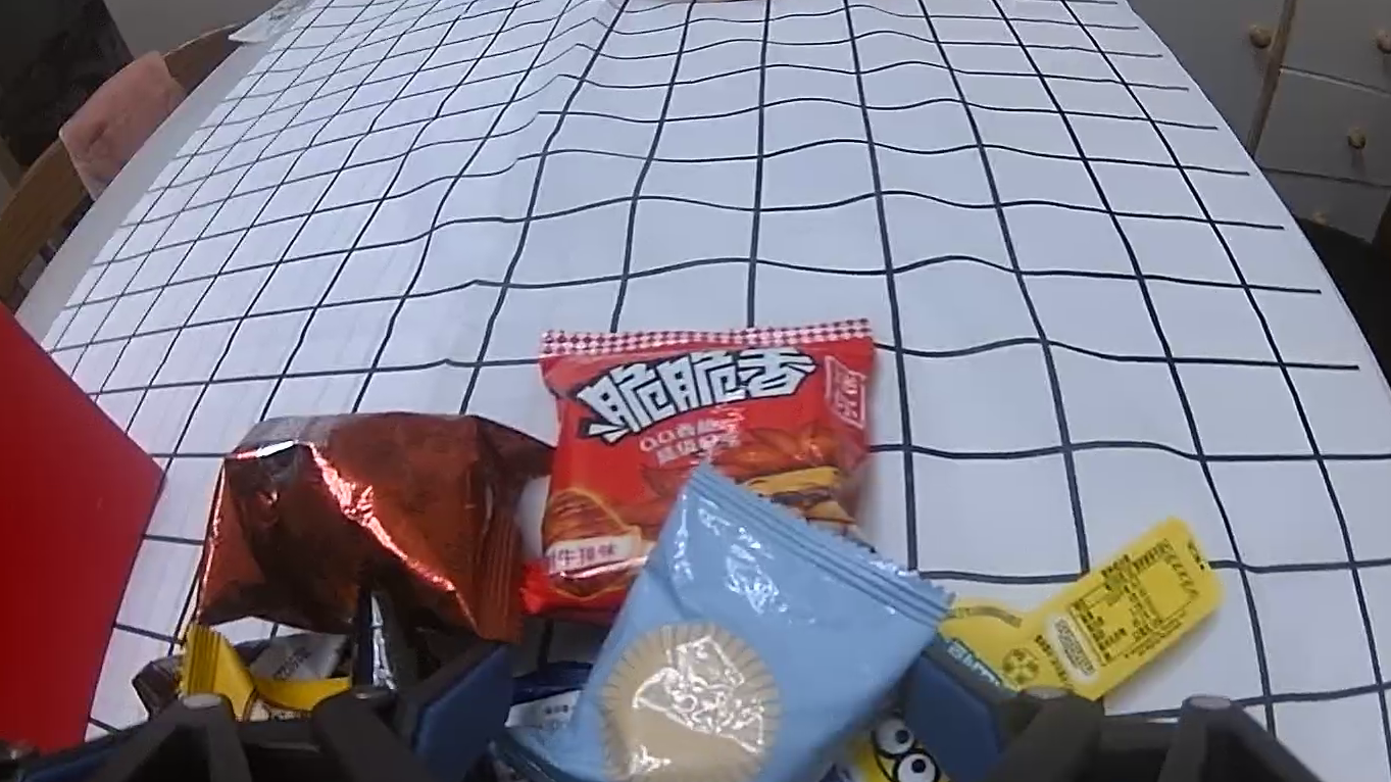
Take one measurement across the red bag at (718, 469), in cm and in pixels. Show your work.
Physical span ≈ 7.8 cm
Edges: (550, 476), (867, 464)
Span in pixels = √((867 − 550)² + (476 − 464)²) = 317 px
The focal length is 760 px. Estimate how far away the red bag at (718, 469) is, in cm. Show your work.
Distance = focal length × physical span / span in pixels = 760 × 7.8 / 317 = 18.7 cm
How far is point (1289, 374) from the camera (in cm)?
20.2
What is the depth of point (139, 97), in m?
0.586
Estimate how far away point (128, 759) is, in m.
0.063
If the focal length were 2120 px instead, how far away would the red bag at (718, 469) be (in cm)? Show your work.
Distance = focal length × physical span / span in pixels = 2120 × 7.8 / 317 = 52.2 cm
